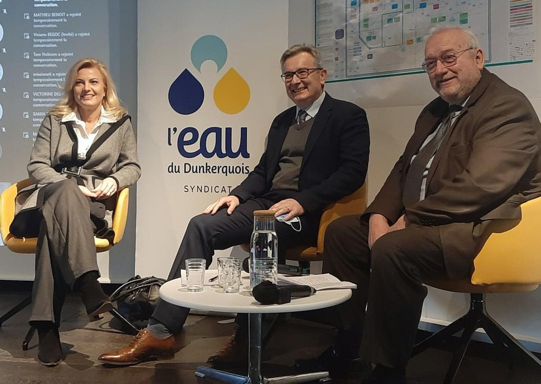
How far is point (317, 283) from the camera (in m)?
1.988
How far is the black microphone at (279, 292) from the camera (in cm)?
170.8
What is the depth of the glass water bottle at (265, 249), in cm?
204.5
